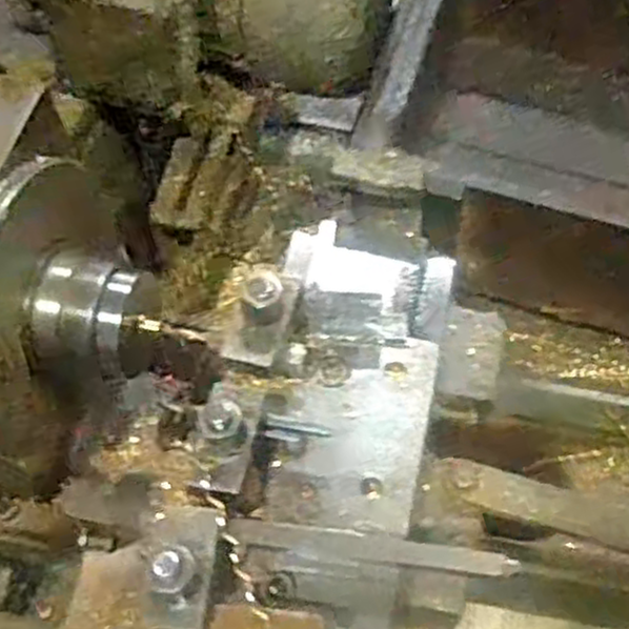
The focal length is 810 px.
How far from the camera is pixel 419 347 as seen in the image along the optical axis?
44.2cm

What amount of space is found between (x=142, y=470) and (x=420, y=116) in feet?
1.308

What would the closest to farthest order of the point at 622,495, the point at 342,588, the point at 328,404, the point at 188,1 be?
the point at 342,588 < the point at 328,404 < the point at 622,495 < the point at 188,1

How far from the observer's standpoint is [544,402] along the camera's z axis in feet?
1.684

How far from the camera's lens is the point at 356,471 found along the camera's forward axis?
0.403 metres

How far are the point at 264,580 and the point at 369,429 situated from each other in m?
0.093

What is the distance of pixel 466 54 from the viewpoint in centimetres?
74.8

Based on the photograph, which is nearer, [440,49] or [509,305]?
[509,305]

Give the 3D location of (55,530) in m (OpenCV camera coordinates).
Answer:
(-0.148, 0.127, 0.480)

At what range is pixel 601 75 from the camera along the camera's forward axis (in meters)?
0.750

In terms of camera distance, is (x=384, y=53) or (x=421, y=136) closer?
(x=384, y=53)

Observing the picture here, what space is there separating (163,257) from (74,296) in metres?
0.300

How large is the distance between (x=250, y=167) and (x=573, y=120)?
30.2cm

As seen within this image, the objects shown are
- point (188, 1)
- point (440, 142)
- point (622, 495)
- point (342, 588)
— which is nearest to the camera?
point (342, 588)

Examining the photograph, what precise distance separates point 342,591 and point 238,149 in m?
0.454

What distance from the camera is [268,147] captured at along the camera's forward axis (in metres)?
0.807

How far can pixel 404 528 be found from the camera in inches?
15.17

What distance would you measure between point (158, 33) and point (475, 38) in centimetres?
30.6

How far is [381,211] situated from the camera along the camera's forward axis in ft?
1.752

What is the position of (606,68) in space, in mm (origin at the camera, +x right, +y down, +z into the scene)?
(274, -227, 750)

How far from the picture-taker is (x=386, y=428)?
416mm

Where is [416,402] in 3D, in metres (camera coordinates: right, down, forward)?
(0.055, 0.048, 0.423)

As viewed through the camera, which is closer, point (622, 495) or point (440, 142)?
point (622, 495)
